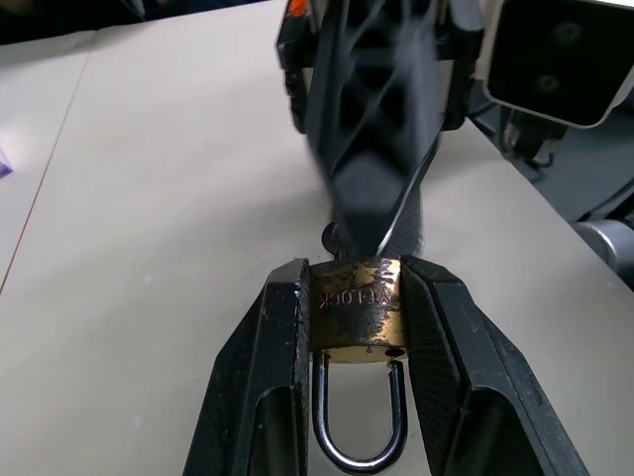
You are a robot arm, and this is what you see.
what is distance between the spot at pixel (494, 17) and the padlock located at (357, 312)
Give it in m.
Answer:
approx 0.112 m
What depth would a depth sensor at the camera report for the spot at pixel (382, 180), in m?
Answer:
I'd estimate 0.089 m.
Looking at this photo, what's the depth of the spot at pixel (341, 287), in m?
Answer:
The depth is 0.087 m.
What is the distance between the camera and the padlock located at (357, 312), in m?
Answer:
Around 0.084 m.
